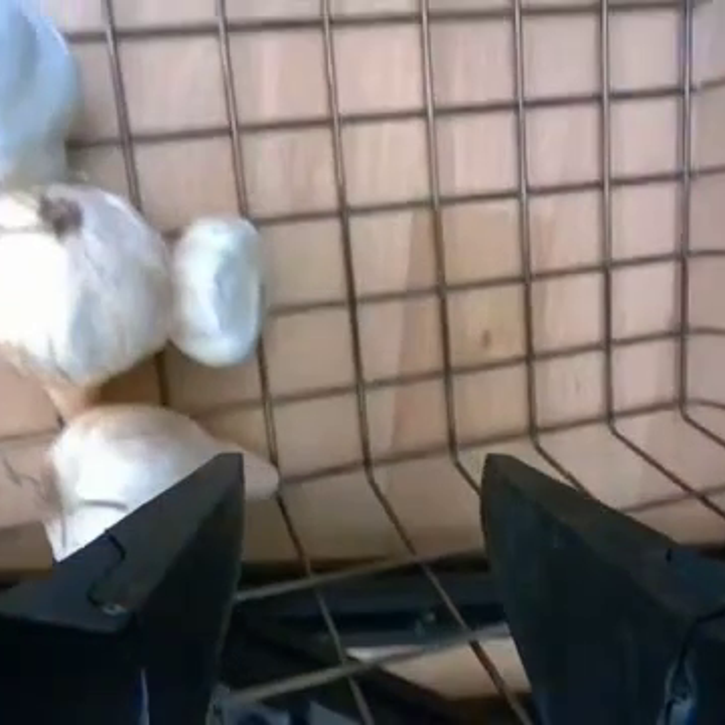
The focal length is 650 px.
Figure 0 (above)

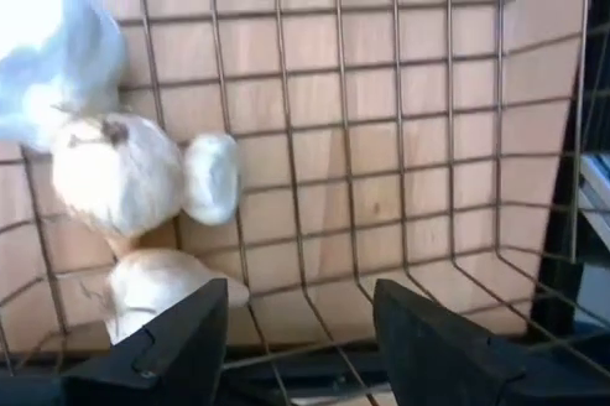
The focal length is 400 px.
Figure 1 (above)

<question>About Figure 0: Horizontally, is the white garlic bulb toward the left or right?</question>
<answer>left</answer>
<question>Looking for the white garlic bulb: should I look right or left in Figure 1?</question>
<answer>left</answer>
